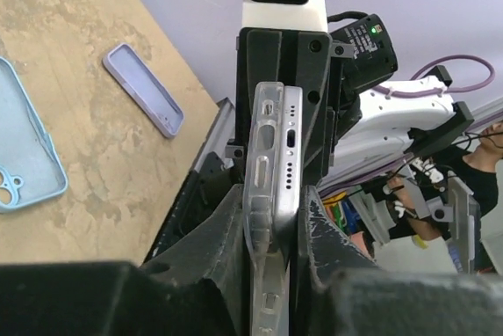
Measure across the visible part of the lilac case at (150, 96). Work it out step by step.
Real size ~ 15.4 cm
Edge pixels: (112, 50), (178, 130)
Size in the image = sqrt((178 - 112)**2 + (130 - 50)**2) = 104 px
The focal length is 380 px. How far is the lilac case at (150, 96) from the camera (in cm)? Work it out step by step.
Distance = focal length * real size / size in the image = 380 * 15.4 / 104 = 56.3 cm
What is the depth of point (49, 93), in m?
0.417
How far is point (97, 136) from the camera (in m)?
0.451
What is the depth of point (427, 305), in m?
0.031
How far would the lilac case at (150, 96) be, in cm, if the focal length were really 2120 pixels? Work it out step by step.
Distance = focal length * real size / size in the image = 2120 * 15.4 / 104 = 313.9 cm
